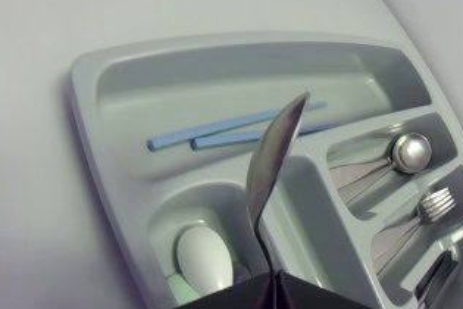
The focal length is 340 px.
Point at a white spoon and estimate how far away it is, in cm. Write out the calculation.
Location: (202, 256)
Opposite edges: (178, 267), (228, 250)
Size in the image = √((228 − 178)² + (267 − 250)²) = 53 px
Physical size ≈ 2.9 cm
Depth = focal length × physical size / size in the image = 340 × 2.9 / 53 = 18.6 cm
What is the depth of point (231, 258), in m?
0.18
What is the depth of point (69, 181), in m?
0.15
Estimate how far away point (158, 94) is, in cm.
19.8
